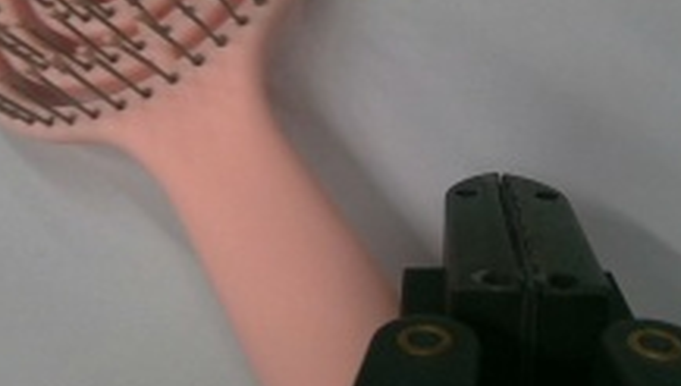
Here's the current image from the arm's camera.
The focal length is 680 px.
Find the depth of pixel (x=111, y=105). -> 0.110 m from the camera.
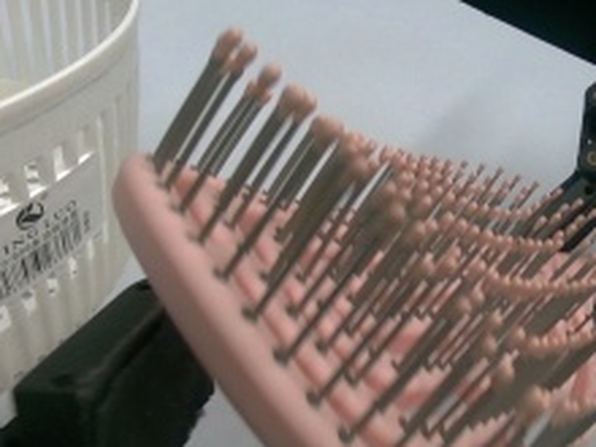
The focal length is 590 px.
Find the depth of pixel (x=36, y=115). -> 0.142 m from the camera.
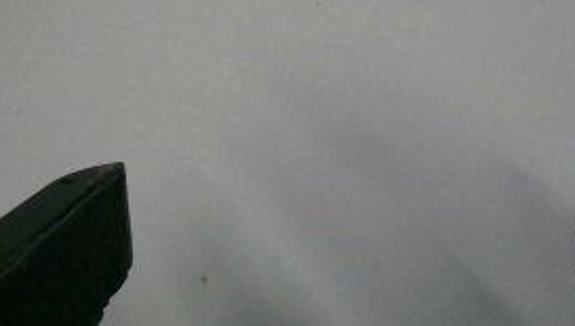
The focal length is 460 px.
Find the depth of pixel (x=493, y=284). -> 0.114 m from the camera.
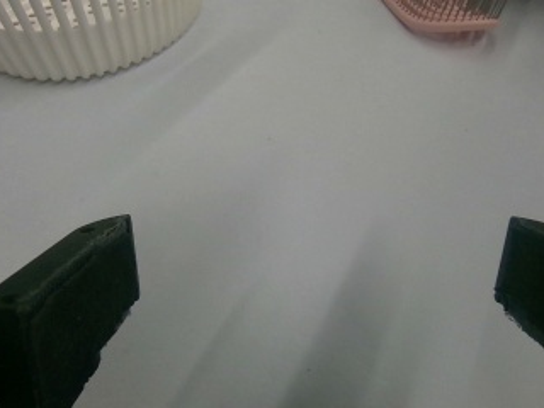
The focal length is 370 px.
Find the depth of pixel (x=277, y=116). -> 0.204 m from the camera.
